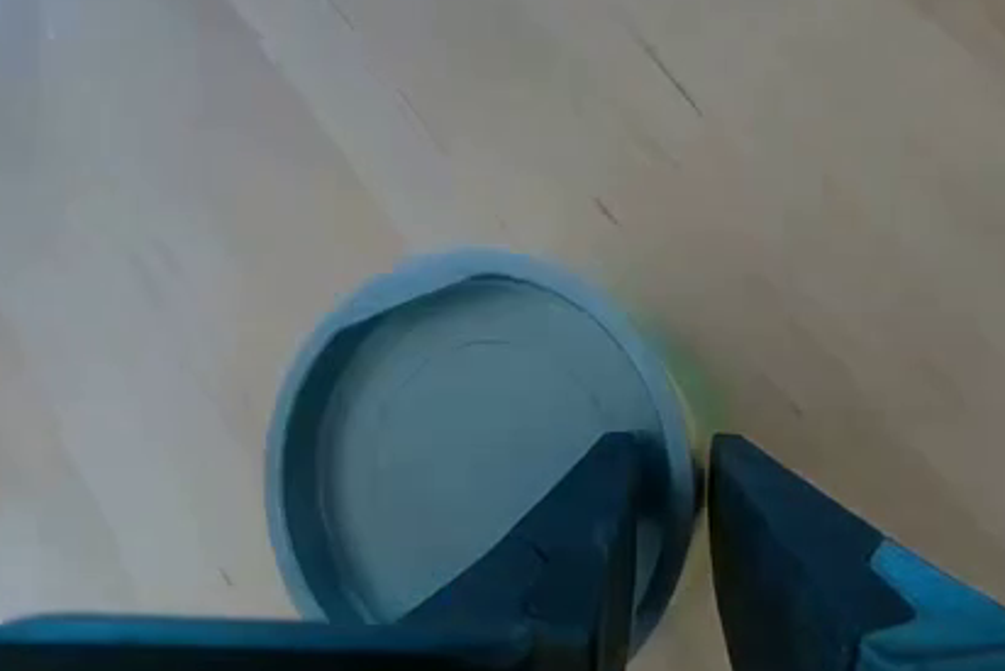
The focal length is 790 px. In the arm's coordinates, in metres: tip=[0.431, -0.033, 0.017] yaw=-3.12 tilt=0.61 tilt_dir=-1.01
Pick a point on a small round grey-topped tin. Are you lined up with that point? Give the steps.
Small round grey-topped tin: at (467, 374)
Going straight down, the gripper lands at: (667, 468)
Offset right in the picture ≈ -0.029 m
Offset up in the picture ≈ 0.014 m
Picture right, in the arm's axes = (cos(yaw), sin(yaw)) = (cos(-3.12), sin(-3.12)) = (-1.000, -0.022)
Picture up, in the arm's axes = (-sin(yaw), cos(yaw)) = (0.022, -1.000)
Move = offset right × picture right + offset up × picture up = -0.029 × (-1.000, -0.022) + 0.014 × (0.022, -1.000) = (0.029, -0.013) m
New position = tip + move = (0.431, -0.033) + (0.029, -0.013) = (0.460, -0.046) m
Distance to move = √(0.029² + (-0.013)²) = 0.032 m
Lined up (within 0.02 m)? 0.032 ≥ 0.02, so no
